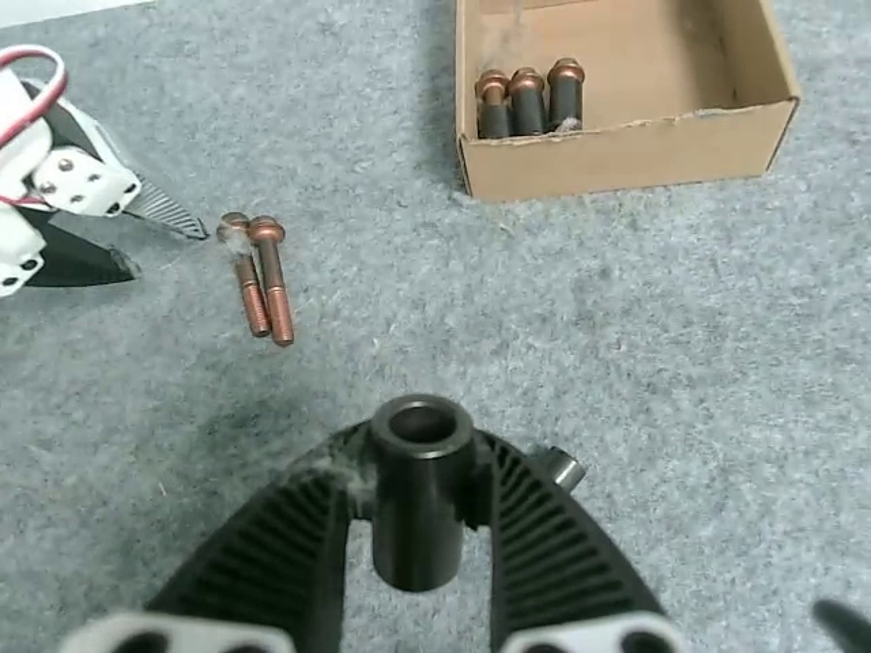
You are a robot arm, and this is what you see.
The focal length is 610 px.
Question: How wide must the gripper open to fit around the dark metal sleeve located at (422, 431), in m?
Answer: I'd estimate 0.016 m.

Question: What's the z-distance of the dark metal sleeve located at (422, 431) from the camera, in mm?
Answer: 122 mm from the camera.

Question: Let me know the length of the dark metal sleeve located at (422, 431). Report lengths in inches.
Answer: around 1.5 in

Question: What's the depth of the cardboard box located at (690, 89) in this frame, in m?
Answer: About 0.353 m from the camera.

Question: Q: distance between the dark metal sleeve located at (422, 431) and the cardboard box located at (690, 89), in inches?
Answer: approx 12.3 in

